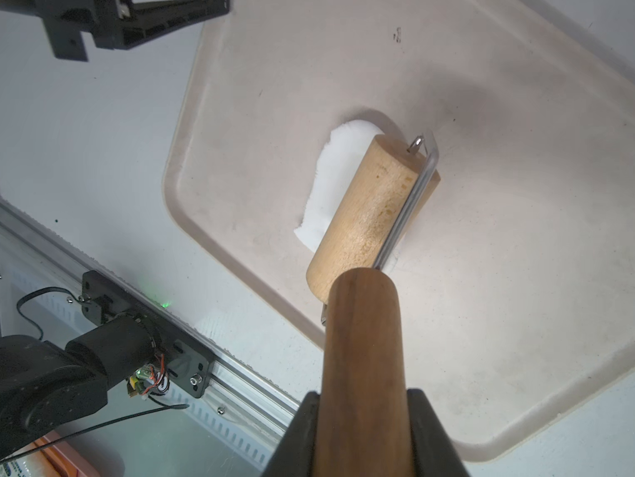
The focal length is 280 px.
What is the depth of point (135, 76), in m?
0.265
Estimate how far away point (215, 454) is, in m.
0.395
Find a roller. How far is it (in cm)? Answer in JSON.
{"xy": [367, 213], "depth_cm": 14.8}
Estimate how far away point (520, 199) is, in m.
0.189
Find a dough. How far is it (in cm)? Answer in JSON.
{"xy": [333, 173], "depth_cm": 22.2}
